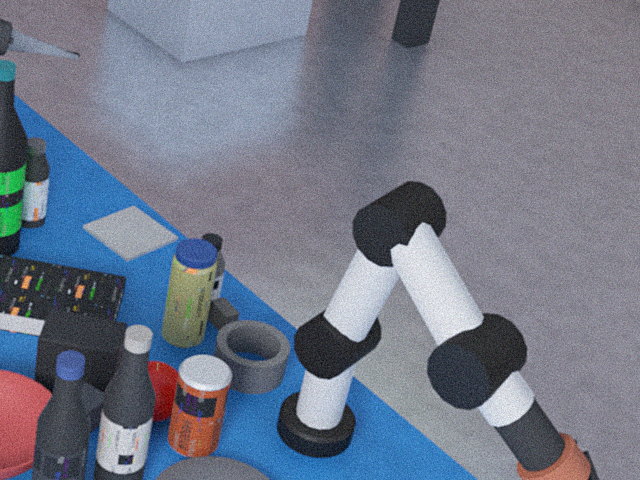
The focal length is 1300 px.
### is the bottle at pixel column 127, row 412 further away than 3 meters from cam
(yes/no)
no

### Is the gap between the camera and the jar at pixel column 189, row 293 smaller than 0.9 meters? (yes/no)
no

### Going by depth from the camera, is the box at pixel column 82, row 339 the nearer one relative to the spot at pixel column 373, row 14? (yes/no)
yes

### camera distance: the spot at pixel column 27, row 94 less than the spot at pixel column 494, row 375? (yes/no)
no

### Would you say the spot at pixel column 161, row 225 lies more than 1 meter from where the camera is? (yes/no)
yes

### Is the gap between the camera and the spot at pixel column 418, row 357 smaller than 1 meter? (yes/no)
no

